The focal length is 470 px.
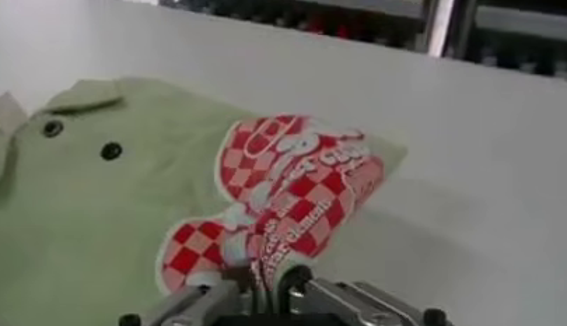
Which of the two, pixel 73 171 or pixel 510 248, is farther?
pixel 73 171

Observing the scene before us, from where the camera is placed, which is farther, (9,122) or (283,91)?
(283,91)

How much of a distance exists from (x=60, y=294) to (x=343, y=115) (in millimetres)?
268

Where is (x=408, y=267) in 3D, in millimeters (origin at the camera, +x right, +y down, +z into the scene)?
(70, 60, 267)

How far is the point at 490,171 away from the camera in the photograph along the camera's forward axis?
1.147ft

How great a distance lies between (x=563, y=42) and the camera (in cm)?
111.4

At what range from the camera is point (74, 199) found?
0.297 metres

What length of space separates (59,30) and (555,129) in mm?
566

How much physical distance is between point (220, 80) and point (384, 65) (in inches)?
6.96

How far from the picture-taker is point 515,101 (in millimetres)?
443

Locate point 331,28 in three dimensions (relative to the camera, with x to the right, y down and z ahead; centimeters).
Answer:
(12.4, -35.6, 125.0)

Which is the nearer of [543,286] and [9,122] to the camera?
[543,286]

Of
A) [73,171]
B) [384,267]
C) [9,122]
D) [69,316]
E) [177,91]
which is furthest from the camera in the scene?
[177,91]

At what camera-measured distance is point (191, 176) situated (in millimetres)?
311

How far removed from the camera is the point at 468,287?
0.844 feet

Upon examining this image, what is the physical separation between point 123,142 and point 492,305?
0.893ft

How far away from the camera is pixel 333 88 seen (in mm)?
456

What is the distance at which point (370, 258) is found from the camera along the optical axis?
0.892 feet

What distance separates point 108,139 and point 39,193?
73 millimetres

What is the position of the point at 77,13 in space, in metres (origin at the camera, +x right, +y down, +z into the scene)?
(-0.291, -0.211, 0.640)

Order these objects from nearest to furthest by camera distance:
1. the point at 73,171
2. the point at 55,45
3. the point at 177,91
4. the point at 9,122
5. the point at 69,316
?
the point at 69,316 < the point at 73,171 < the point at 9,122 < the point at 177,91 < the point at 55,45

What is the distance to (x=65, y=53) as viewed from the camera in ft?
1.695

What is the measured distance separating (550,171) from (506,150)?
0.035 metres
